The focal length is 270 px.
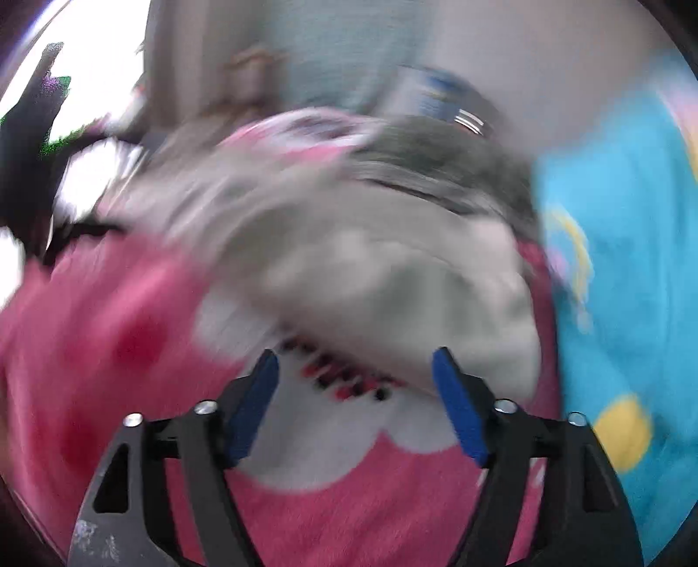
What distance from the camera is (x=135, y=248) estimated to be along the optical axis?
0.651 feet

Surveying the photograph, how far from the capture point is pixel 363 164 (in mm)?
336

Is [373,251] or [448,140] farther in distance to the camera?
[448,140]

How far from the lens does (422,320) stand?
17.6 cm

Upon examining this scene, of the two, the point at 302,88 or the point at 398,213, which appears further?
the point at 302,88

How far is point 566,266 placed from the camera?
0.202m

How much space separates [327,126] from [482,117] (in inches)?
52.06

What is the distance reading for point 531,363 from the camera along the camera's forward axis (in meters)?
0.161

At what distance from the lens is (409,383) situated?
0.172 metres

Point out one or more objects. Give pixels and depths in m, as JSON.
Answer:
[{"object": "trimmed hem", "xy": [344, 380], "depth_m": 0.171}]

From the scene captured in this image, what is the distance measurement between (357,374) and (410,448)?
0.062 m

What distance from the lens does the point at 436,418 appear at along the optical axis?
0.535ft

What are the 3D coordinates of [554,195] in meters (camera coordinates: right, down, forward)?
(0.209, -0.095, 0.216)

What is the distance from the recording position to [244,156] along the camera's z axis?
0.898 ft

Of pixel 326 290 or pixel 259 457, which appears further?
pixel 326 290

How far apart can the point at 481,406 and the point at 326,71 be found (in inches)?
79.27

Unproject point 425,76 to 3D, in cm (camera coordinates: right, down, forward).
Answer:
(38.5, -117.0, 114.0)

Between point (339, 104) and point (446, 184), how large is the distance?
165.3 cm
